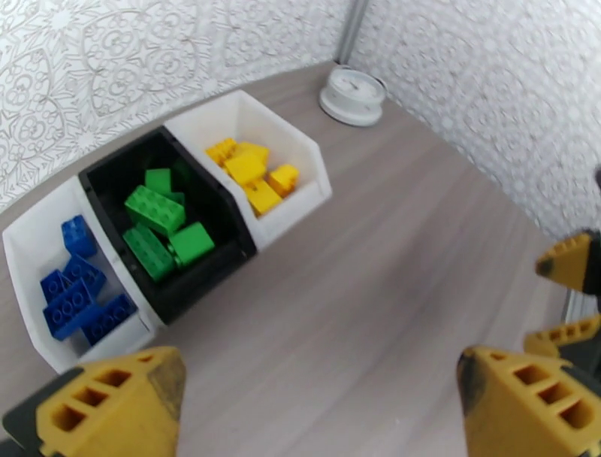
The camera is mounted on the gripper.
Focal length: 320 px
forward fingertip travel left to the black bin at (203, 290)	15.5 cm
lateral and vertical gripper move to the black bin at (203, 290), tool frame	10.6 cm left / 10.1 cm down
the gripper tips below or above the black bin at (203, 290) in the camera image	below
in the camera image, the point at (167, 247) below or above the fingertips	above
